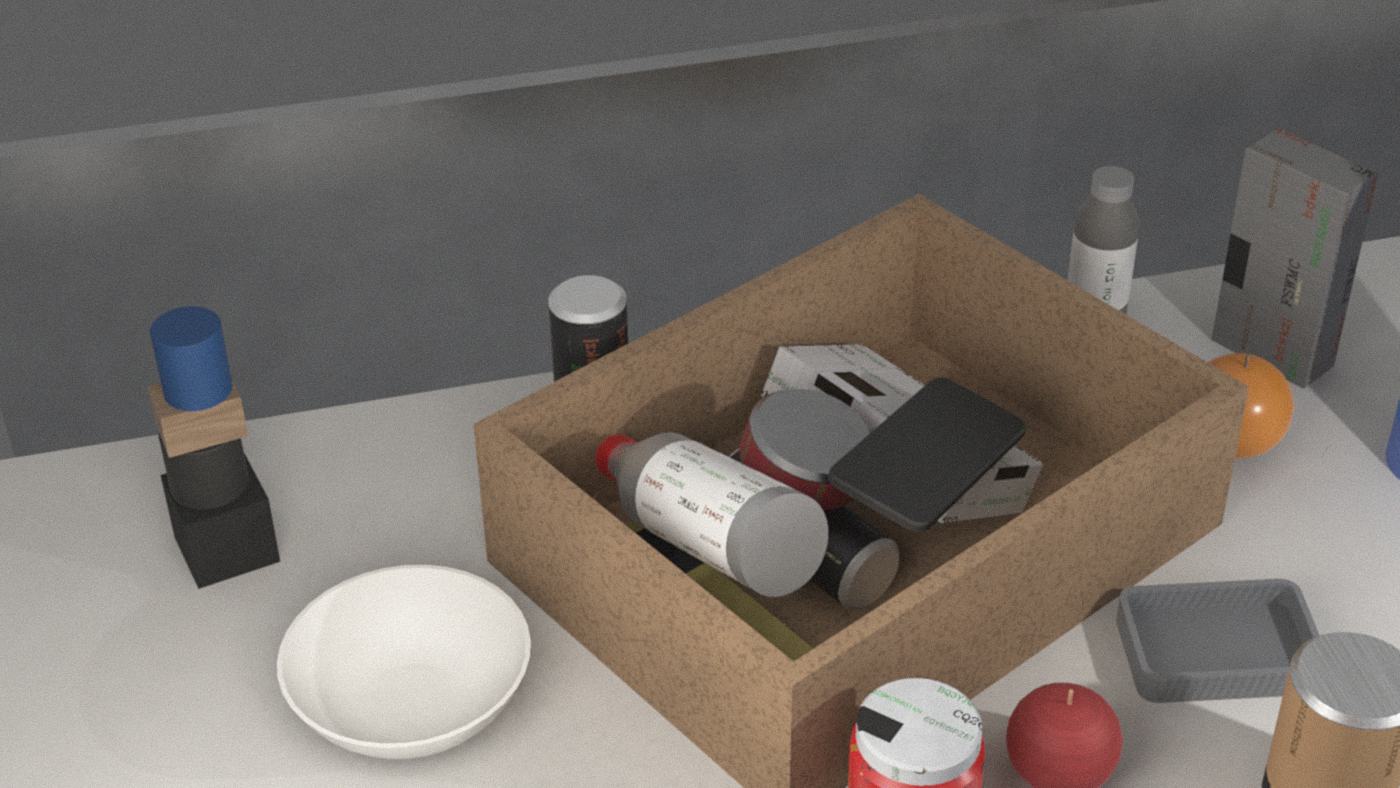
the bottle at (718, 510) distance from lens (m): 1.3
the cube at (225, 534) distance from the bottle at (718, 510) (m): 0.3
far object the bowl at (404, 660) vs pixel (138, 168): pixel (138, 168)
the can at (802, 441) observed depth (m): 1.3
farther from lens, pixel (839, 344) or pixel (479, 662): pixel (839, 344)
